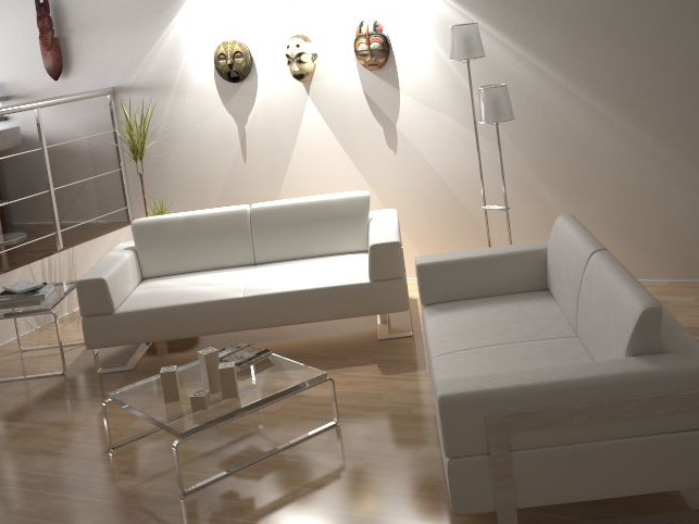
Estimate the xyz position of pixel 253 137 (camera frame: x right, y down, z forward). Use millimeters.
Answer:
(-679, -879, 6706)

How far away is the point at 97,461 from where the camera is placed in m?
4.38

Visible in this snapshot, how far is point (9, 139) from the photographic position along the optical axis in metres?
7.13

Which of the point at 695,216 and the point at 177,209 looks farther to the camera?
the point at 177,209

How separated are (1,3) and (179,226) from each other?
301 centimetres

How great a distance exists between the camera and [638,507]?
341cm

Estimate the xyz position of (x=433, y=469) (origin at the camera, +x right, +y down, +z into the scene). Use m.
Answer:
(0.33, 0.80, 3.88)

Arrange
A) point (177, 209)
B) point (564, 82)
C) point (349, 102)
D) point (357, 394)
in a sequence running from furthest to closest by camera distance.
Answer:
point (177, 209) → point (349, 102) → point (564, 82) → point (357, 394)

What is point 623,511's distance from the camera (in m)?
3.40

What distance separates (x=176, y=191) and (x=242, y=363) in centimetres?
296

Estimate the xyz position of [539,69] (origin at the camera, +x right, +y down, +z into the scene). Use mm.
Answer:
(1155, -1162, 5659)

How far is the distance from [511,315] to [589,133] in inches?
73.3

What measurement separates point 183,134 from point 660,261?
346cm

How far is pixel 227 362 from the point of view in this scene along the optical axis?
4213mm

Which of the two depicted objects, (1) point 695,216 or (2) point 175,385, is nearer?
(2) point 175,385

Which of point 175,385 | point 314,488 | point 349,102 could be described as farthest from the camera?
point 349,102

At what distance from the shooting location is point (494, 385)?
3.08 meters

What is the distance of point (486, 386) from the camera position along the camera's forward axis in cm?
309

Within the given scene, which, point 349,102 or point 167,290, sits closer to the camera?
point 167,290

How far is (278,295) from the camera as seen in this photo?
5.20 meters

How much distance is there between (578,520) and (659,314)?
0.78 m

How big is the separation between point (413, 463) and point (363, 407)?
64cm

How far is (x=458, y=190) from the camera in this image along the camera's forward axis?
20.1ft
